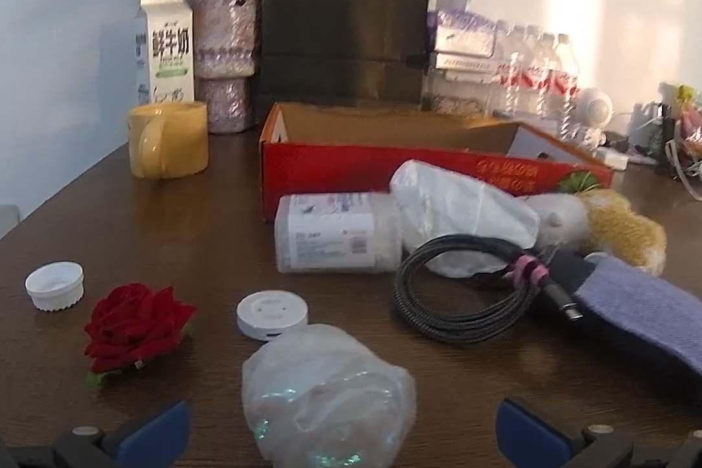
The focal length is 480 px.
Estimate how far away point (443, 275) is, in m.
0.336
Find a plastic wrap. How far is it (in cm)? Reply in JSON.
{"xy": [330, 412], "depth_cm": 14.3}
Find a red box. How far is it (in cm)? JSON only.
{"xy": [312, 150], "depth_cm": 37.3}
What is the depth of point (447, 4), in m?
0.695
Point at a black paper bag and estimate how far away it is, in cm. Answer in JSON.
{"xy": [345, 7], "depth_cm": 65.6}
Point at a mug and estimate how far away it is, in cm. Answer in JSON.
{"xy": [165, 132], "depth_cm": 47.9}
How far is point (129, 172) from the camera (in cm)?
53.4
